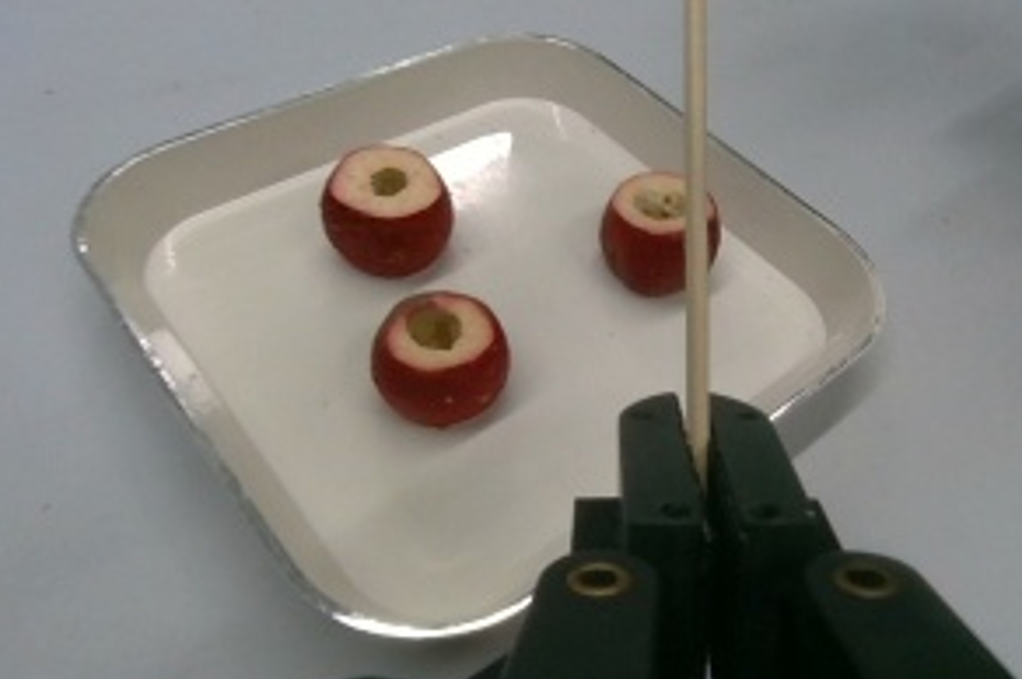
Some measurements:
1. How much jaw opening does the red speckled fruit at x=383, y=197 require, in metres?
0.029 metres
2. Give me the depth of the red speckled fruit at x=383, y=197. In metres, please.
0.179 metres
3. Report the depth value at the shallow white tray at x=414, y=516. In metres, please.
0.155 metres
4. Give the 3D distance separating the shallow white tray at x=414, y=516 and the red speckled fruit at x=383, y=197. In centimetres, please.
7.7 centimetres
